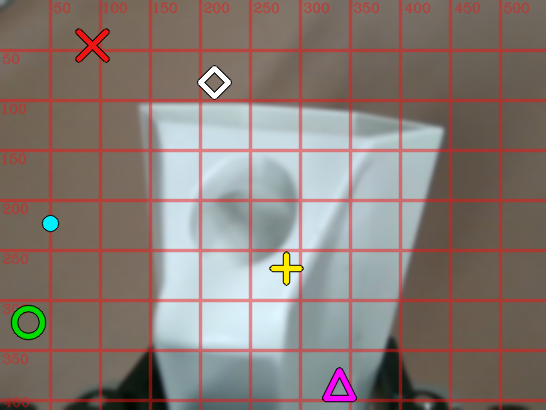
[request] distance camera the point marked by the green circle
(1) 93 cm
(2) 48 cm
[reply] (2)
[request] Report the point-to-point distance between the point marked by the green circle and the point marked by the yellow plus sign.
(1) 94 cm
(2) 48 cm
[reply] (2)
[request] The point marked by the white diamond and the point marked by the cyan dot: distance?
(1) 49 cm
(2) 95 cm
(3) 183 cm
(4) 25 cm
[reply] (4)
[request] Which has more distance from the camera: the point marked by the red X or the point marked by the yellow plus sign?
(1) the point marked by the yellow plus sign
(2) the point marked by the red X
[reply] (2)
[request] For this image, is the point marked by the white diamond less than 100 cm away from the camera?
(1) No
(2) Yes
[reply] (2)
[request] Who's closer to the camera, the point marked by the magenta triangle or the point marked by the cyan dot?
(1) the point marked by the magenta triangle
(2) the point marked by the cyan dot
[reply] (1)
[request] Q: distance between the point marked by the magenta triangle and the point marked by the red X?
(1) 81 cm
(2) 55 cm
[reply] (2)
